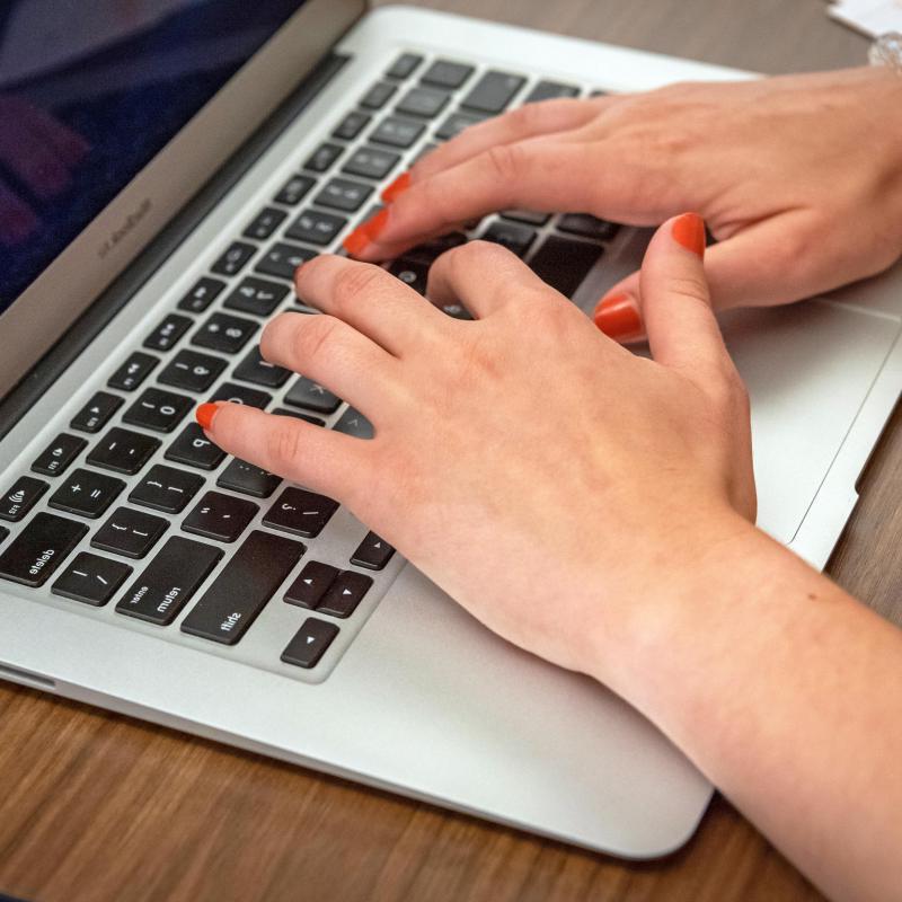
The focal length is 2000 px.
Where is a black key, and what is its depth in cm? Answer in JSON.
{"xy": [242, 587], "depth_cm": 51.2}
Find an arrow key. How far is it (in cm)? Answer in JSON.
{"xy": [310, 643], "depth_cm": 49.9}
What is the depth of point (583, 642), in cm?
47.5
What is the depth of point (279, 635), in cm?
50.2
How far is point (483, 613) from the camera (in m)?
0.49
